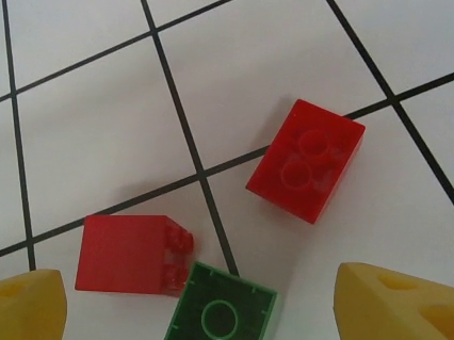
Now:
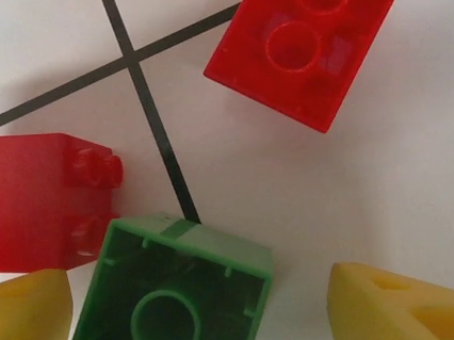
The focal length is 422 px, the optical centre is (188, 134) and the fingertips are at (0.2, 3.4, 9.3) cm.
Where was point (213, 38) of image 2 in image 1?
[252, 166]
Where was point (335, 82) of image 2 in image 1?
[319, 196]
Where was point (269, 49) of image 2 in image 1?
[283, 175]
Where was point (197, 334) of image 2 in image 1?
[237, 323]
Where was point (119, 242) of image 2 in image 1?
[198, 272]
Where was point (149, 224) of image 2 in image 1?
[213, 265]
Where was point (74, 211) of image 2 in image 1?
[168, 262]
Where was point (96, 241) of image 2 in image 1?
[179, 280]
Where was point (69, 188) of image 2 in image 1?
[167, 248]
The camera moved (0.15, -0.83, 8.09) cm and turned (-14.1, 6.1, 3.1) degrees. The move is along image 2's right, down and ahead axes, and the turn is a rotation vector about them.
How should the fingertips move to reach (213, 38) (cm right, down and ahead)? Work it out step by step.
Same point in image 1: (252, 166)
Lens distortion: small
Without the rotation = (252, 166) rotated by (14.1, -6.1, -3.1) degrees = (206, 59)
Shift in y = 59 - 38 = 21 px
Pixels from centre = 59 - 134 = -75 px
Depth = (focal length * move down - pixels from centre * move ahead) / shift = (422 * (-0.83) - (-75) * 8.09) / 21 = (-350.26 - (-606.75)) / 21 = 256.49 / 21 = 12.2 cm
Right of the camera = (x - centre x) * depth / focal length = (213 - 188) * 12.2 / 422 = 0.7 cm
Down from the camera = (y - centre y) * depth / focal length = (38 - 134) * 12.2 / 422 = -2.8 cm
From the fingertips = (right, down, depth) - fingertips = (0.7, -2.8, 12.2) - (0.2, 3.4, 9.3) = (0.5, -6.2, 2.9) cm
Between the fingers? no
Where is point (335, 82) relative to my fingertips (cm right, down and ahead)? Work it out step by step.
Same point in image 1: (319, 196)
Lens distortion: small
Without the rotation = (319, 196) rotated by (14.1, -6.1, -3.1) degrees = (271, 85)
Shift in x = 271 - 335 = -64 px
Pixels from centre = 271 - 188 = 83 px
Depth = (focal length * move right - pixels from centre * move ahead) / shift = (422 * 0.15 - 83 * 8.09) / (-64) = (63.3 - 671.47) / (-64) = -608.17 / (-64) = 9.5 cm
Right of the camera = (x - centre x) * depth / focal length = (335 - 188) * 9.5 / 422 = 3.3 cm
Down from the camera = (y - centre y) * depth / focal length = (82 - 134) * 9.5 / 422 = -1.2 cm
From the fingertips = (right, down, depth) - fingertips = (3.3, -1.2, 9.5) - (0.2, 3.4, 9.3) = (3.1, -4.6, 0.2) cm
Between the fingers? no
